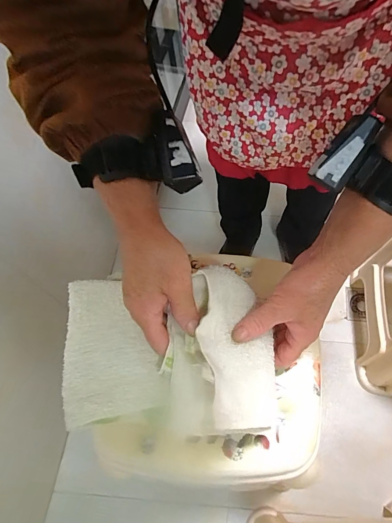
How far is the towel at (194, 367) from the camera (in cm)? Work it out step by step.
Opposite edges: (64, 351), (273, 352)
Real size ≈ 20.8 cm
Size in the image = sqrt((273 - 64)^2 + (352 - 351)^2) = 209 px
Focal length ≈ 330 px
Distance from the camera = focal length * real size / size in the image = 330 * 20.8 / 209 = 32.8 cm
